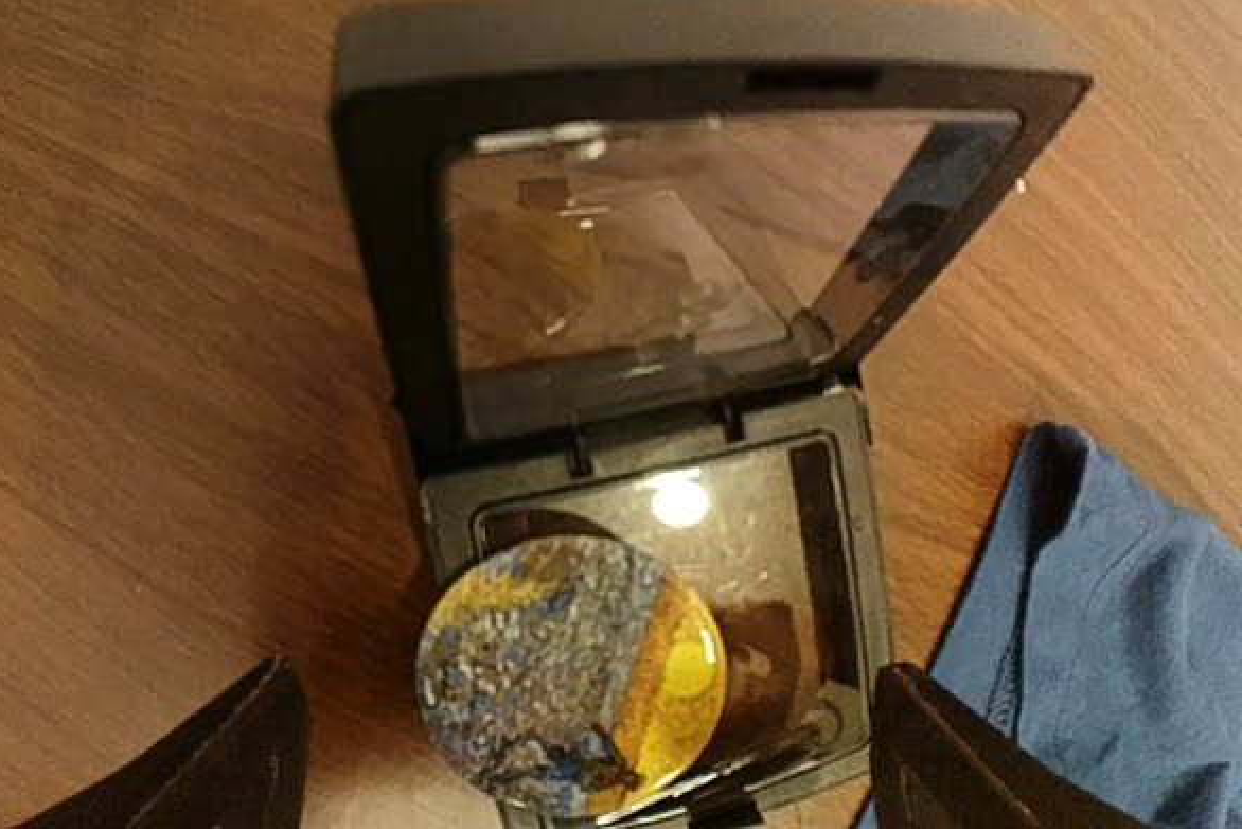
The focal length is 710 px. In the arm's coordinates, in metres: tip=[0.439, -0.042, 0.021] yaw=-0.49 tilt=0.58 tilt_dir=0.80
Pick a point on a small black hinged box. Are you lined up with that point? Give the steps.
Small black hinged box: at (651, 213)
Going straight down, the gripper lands at: (590, 710)
Offset right in the picture ≈ -0.002 m
Offset up in the picture ≈ 0.060 m
Picture right, in the arm's axes = (cos(yaw), sin(yaw)) = (cos(-0.49), sin(-0.49)) = (0.882, -0.471)
Picture up, in the arm's axes = (-sin(yaw), cos(yaw)) = (0.471, 0.882)
Move = offset right × picture right + offset up × picture up = -0.002 × (0.882, -0.471) + 0.060 × (0.471, 0.882) = (0.026, 0.054) m
Goal = tip + move = (0.439, -0.042) + (0.026, 0.054) = (0.465, 0.012) m
Length of the move = √(0.026² + 0.054²) = 0.060 m
Lined up (within 0.02 m)? 0.060 ≥ 0.02, so no
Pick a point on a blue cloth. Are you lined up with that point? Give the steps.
Blue cloth: at (1094, 643)
Going straight down, the gripper lands at: (590, 710)
Offset right in the picture ≈ 0.111 m
Offset up in the picture ≈ -0.008 m, ignoring height (the point only appears above the landing spot because of the viewpoint)
Picture right, in the arm's axes = (cos(yaw), sin(yaw)) = (cos(-0.49), sin(-0.49)) = (0.882, -0.471)
Picture up, in the arm's axes = (-sin(yaw), cos(yaw)) = (0.471, 0.882)
Move = offset right × picture right + offset up × picture up = 0.111 × (0.882, -0.471) + (-0.008) × (0.471, 0.882) = (0.094, -0.059) m
Goal = tip + move = (0.439, -0.042) + (0.094, -0.059) = (0.533, -0.101) m
Length of the move = √(0.094² + (-0.059)²) = 0.111 m
Lined up (within 0.02 m)? 0.111 ≥ 0.02, so no
